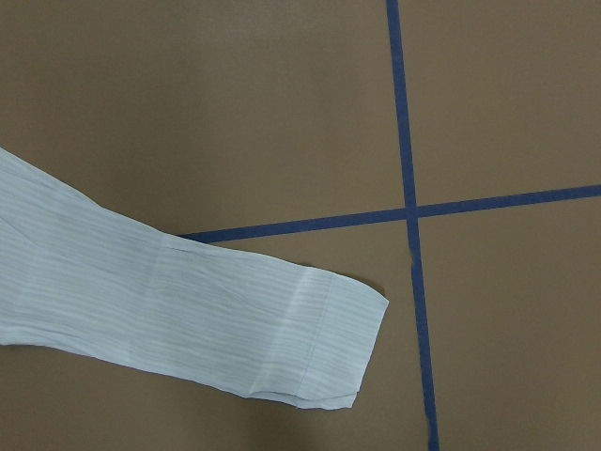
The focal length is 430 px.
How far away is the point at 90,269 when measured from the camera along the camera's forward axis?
1.197 feet

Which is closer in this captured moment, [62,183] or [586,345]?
[62,183]

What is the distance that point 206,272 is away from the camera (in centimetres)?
36.9

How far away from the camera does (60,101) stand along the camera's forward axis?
35.6 centimetres

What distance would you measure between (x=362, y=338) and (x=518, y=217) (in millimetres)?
172

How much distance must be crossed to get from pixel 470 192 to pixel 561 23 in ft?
0.54

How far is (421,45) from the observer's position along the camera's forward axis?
1.198 feet

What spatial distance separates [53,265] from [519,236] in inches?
15.71

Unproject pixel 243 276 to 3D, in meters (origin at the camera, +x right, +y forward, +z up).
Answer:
(-0.050, 0.371, -0.045)

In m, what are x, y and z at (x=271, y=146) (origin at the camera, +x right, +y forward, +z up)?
(-0.025, 0.365, 0.066)

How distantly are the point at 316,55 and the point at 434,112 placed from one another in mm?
110

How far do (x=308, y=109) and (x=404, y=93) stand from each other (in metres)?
0.08

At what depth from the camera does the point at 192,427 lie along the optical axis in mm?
383

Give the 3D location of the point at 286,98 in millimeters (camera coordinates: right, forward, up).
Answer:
(-12, 363, 105)

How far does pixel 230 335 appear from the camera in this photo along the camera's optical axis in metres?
0.37

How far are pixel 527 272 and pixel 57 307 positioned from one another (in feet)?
1.33

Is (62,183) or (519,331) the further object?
(519,331)

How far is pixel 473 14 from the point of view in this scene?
0.36 metres

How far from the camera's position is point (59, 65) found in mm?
354

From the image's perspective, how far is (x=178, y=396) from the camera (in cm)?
38.0
